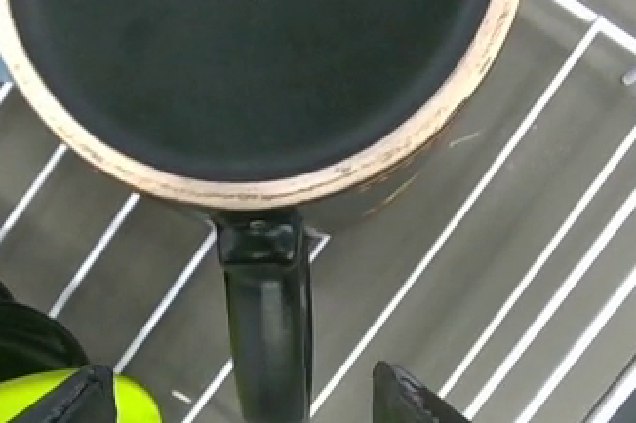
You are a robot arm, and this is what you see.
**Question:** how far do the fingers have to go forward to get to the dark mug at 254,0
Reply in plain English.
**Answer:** The axial distance from the jaws to the dark mug at 254,0 is 0.050 m.

